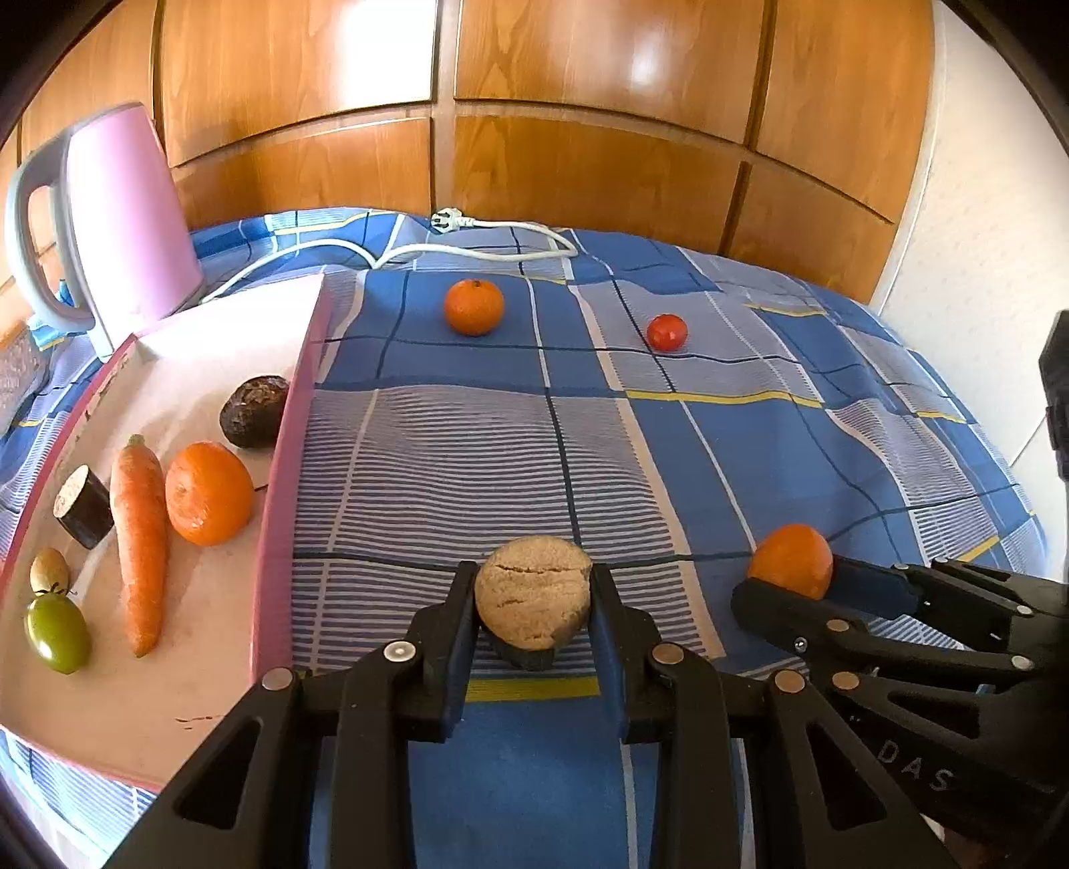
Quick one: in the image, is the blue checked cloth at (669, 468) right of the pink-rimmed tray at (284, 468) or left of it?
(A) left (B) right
B
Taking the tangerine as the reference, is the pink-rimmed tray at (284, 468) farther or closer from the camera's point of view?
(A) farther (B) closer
B
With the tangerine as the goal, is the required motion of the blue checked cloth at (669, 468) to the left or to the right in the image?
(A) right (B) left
B
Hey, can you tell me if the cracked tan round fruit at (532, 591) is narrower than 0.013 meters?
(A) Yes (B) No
B
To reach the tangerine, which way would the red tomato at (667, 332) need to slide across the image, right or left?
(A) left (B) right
A
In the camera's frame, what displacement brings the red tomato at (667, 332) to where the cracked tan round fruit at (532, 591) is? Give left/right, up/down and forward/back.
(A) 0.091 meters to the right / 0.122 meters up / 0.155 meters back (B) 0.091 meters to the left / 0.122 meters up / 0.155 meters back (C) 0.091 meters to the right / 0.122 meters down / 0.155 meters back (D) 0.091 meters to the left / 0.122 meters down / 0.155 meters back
D
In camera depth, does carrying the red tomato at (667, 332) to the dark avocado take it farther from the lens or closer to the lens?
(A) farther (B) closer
B
